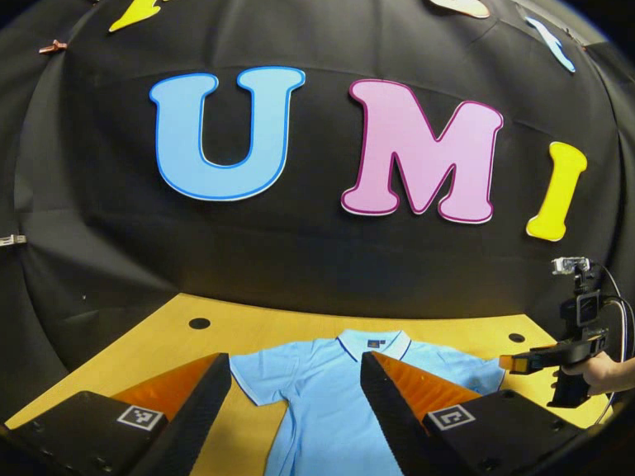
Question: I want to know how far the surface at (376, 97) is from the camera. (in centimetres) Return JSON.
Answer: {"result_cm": 44.1}

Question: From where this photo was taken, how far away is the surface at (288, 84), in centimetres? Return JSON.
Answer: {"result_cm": 43.0}

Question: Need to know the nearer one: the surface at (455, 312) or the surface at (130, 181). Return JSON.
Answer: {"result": "surface at (130, 181)"}

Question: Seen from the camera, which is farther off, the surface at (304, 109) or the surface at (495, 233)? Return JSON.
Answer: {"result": "surface at (495, 233)"}

